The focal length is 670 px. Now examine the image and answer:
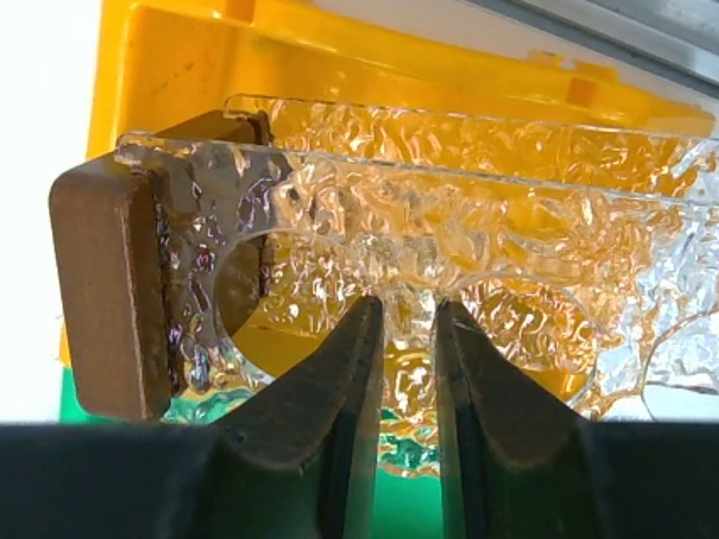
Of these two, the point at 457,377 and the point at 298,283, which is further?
the point at 298,283

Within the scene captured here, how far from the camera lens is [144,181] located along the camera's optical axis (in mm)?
141

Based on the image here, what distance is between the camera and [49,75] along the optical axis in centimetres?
25.8

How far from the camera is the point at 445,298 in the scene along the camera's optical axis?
5.55 inches

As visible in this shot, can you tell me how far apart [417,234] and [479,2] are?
13.7 centimetres

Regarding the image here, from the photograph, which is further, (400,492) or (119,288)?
(400,492)

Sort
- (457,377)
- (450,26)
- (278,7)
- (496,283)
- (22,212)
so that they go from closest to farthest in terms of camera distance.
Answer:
(457,377) → (496,283) → (278,7) → (450,26) → (22,212)

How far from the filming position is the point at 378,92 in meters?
0.24

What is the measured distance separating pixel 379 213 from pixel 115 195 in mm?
53

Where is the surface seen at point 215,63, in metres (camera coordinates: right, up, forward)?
(-0.050, 0.072, 0.234)

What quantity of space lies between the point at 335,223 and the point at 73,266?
56 millimetres

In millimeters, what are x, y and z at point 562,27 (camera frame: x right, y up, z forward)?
(78, 93, 244)

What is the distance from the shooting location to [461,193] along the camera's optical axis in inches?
5.11

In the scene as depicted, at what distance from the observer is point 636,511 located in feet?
0.10

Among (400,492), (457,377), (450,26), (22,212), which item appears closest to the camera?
(457,377)

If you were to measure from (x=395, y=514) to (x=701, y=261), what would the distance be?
224 millimetres

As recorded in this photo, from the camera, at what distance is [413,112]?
17.9 cm

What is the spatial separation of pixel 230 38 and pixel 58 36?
0.07m

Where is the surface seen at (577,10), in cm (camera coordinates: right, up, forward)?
(8.4, 9.9, 24.3)

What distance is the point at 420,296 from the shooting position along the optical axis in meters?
0.14

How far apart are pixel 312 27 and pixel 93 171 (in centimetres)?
6.2

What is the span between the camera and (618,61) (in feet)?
0.75

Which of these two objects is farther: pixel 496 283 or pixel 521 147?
pixel 521 147
